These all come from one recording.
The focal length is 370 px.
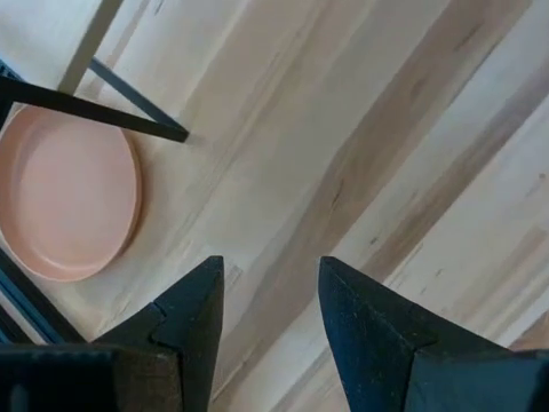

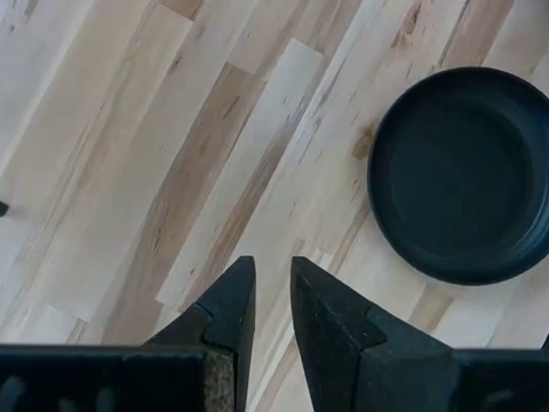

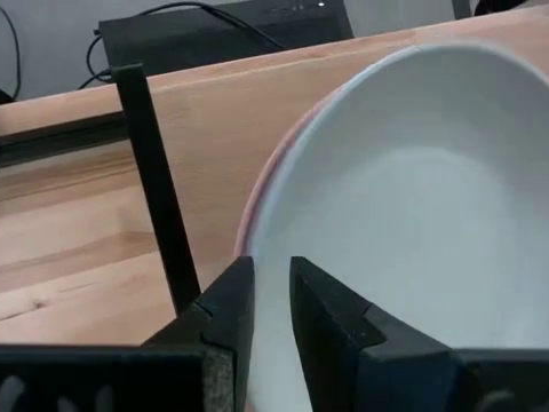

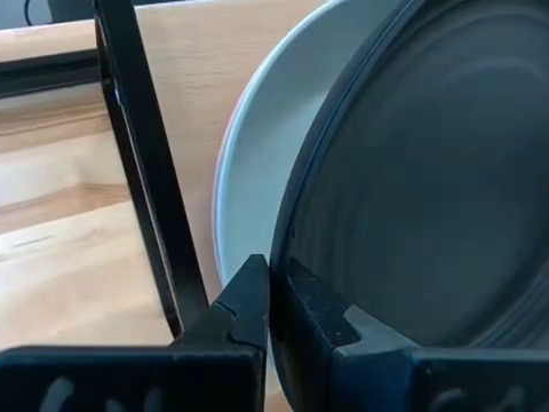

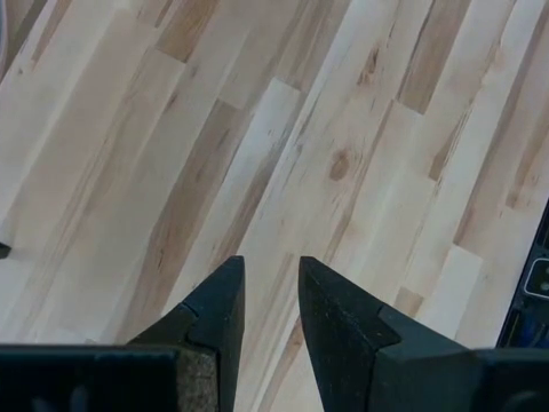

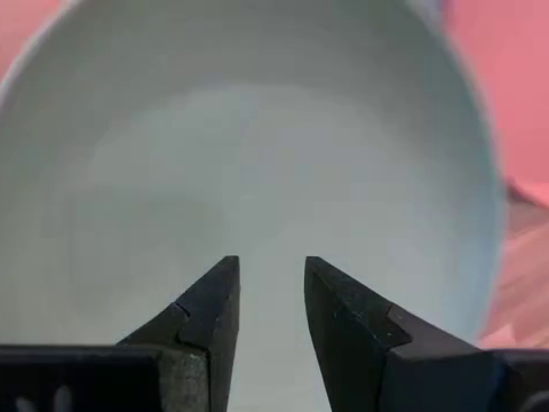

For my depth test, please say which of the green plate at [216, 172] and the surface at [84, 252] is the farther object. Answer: The green plate at [216, 172].
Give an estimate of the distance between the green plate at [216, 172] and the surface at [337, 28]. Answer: Around 7.1 cm.
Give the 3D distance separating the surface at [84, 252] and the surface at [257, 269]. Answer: Around 6.9 cm.
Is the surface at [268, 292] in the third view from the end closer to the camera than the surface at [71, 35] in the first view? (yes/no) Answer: Yes.
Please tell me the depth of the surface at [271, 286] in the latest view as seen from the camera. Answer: Around 15.9 cm.
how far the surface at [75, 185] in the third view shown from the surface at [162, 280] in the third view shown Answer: Around 10.5 cm.
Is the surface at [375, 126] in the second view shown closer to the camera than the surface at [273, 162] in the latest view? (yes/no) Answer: No.
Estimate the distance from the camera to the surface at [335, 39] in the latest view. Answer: Around 14.3 cm.
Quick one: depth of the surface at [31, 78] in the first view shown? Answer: Around 19.0 cm.
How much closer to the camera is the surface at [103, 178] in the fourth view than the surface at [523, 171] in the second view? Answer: 9.1 cm.
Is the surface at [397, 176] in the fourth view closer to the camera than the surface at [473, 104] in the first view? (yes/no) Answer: Yes.
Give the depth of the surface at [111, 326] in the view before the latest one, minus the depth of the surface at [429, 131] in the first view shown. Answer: 7.9 cm.
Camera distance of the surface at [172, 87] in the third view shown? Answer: Around 16.0 cm.
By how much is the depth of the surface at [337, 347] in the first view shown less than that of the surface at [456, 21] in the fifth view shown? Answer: 37.2 cm.
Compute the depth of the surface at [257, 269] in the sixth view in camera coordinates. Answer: Around 15.8 cm.
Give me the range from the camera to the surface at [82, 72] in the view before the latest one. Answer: Around 36.4 cm.
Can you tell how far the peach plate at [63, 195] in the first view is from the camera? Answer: Around 36.5 cm.
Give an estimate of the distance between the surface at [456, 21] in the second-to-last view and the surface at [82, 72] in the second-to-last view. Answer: Around 43.6 cm.
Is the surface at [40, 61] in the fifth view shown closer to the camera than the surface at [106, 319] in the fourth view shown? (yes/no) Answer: No.
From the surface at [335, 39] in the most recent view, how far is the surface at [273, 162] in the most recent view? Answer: Around 5.2 cm.
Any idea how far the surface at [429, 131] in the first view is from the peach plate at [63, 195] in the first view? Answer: Around 34.3 cm.
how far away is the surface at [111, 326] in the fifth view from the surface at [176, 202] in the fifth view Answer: Around 14.0 cm.
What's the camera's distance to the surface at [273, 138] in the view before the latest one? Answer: Around 40.4 cm.
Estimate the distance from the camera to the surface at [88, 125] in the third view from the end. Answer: Around 27.6 cm.
